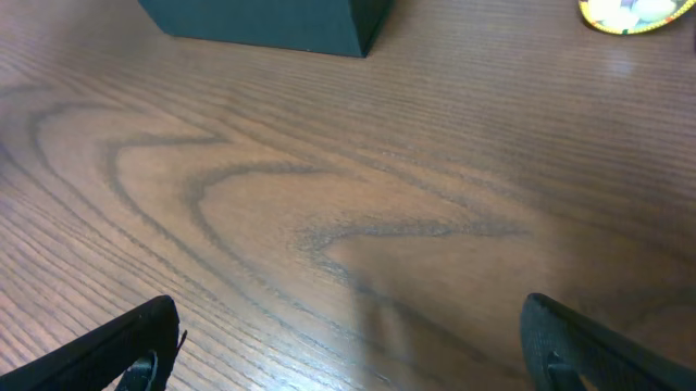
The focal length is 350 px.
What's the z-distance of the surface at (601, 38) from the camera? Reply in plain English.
About 21.3 centimeters.

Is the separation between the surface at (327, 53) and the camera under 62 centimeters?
Yes.

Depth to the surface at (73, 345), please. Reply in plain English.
That's 6.7 centimeters.

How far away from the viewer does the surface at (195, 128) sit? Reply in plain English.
Looks like 26.1 centimeters.

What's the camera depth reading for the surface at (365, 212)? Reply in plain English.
It's about 19.9 centimeters away.

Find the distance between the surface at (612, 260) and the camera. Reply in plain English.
It's roughly 16.0 centimeters from the lens.

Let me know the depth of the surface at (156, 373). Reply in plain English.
Estimated at 8.6 centimeters.

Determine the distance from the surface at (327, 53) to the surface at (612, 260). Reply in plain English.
Roughly 21.7 centimeters.

